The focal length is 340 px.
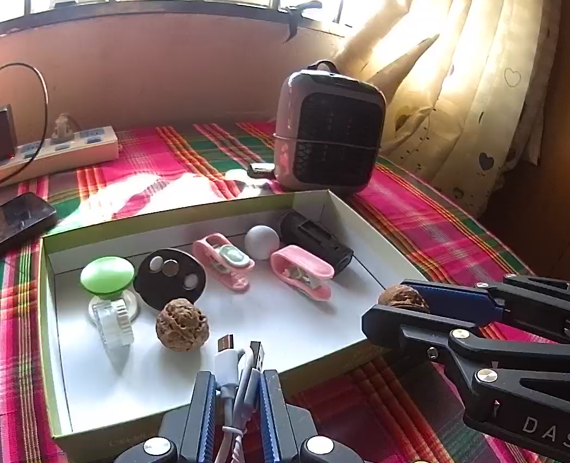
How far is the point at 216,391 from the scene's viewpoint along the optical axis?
0.106 metres

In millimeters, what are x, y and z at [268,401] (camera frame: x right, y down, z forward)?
(-4, 51, 92)

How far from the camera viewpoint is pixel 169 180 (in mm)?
345

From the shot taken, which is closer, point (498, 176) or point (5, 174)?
point (5, 174)

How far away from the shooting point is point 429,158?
75.0cm

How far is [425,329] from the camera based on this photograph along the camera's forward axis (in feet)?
0.412

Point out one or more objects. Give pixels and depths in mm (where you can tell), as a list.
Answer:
- curtain (470,61): 614 mm
- cable (236,388)

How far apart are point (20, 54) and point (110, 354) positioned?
0.495 meters

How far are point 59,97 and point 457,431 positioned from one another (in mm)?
623

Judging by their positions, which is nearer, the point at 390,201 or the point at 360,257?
the point at 360,257

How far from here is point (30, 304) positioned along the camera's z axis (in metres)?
0.175

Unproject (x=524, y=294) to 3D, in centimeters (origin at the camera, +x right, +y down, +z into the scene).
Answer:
(12.0, 2.3, 13.4)

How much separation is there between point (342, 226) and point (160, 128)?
0.352 m

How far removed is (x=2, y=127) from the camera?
11.02 inches

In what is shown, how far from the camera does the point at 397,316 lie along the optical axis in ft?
0.438

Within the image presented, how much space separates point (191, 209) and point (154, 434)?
16.0cm

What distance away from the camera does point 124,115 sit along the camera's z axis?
48.5 cm

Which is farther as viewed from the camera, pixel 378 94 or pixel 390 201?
pixel 390 201
